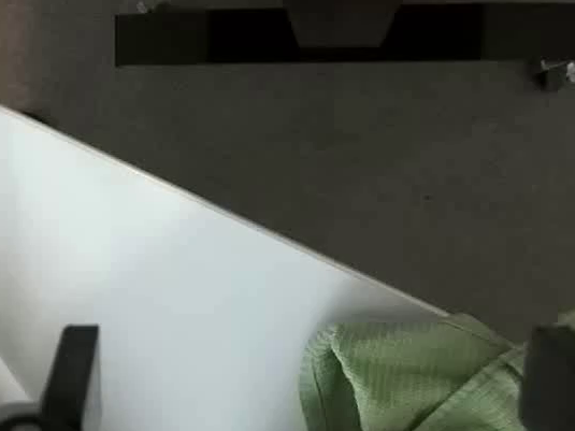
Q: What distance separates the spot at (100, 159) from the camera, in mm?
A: 459 mm
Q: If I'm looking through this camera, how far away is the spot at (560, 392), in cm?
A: 15.4 cm
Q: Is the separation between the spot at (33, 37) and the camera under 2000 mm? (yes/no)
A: yes
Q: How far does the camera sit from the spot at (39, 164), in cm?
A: 46.0 cm
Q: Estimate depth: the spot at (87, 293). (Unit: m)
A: 0.464 m
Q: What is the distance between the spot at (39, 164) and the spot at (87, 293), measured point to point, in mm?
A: 83 mm
